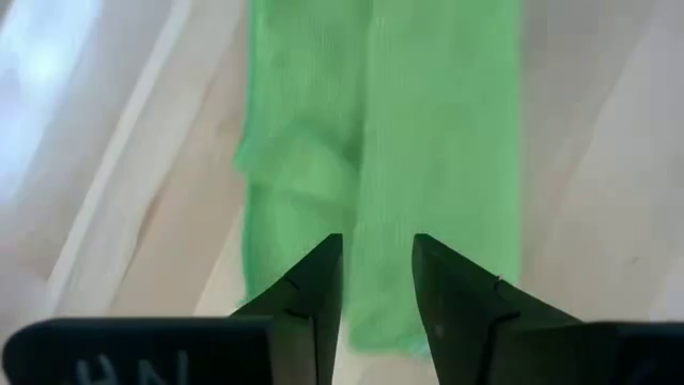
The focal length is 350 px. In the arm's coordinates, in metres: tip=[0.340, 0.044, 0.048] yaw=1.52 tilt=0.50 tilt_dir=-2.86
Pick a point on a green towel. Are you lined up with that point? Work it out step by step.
Green towel: pixel (376, 159)
Spot straight below the gripper: (387, 249)
Gap right in the image ≈ -0.004 m
Gap up in the image ≈ 0.044 m
Image right, in the arm's axes = (cos(yaw), sin(yaw)) = (cos(1.52), sin(1.52)) = (0.051, 0.999)
Image up, in the arm's axes = (-sin(yaw), cos(yaw)) = (-0.999, 0.051)
Move = gap right · image right + gap up · image up = -0.004 · (0.051, 0.999) + 0.044 · (-0.999, 0.051) = (-0.044, -0.002) m
Goal = tip + move = (0.340, 0.044) + (-0.044, -0.002) = (0.296, 0.042) m
Length of the move = √((-0.044)² + (-0.002)²) = 0.044 m
Lined up (within 0.02 m)? 0.044 ≥ 0.02, so no
